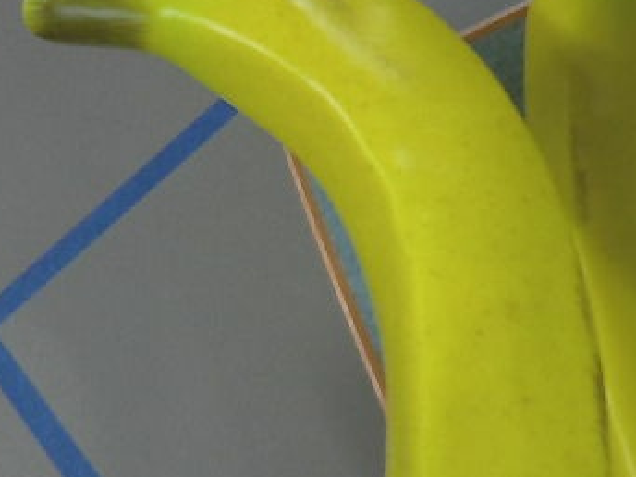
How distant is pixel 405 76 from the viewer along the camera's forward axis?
130mm

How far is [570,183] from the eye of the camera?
0.691 feet

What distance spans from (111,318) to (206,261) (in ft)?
0.13

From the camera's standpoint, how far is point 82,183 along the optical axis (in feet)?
1.12

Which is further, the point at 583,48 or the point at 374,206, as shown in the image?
the point at 583,48

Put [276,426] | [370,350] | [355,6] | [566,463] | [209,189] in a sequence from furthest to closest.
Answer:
1. [209,189]
2. [276,426]
3. [370,350]
4. [355,6]
5. [566,463]

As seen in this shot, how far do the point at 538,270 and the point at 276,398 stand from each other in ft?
0.66

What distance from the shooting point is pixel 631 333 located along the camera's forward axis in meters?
0.20

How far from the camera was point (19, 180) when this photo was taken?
34.8cm

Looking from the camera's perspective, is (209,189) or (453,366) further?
(209,189)

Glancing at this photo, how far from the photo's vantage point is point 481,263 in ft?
0.37

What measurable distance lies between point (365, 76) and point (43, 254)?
234 mm

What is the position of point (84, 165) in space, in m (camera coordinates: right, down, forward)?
(-0.089, -0.028, 0.343)

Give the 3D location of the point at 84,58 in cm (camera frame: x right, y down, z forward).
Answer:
(-9.3, -7.2, 35.5)

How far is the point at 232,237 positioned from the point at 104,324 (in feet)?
0.18

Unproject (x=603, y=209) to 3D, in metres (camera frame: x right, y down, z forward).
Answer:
(0.071, -0.007, 0.207)

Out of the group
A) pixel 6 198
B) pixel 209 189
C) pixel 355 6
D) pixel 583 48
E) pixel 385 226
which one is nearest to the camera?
pixel 385 226

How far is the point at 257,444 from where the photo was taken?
0.30m

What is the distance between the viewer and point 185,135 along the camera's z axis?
1.099ft

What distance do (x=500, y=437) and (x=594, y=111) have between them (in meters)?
0.12

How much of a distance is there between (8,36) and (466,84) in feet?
0.94

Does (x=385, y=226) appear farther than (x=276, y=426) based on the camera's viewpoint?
No

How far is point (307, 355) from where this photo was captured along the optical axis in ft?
0.99
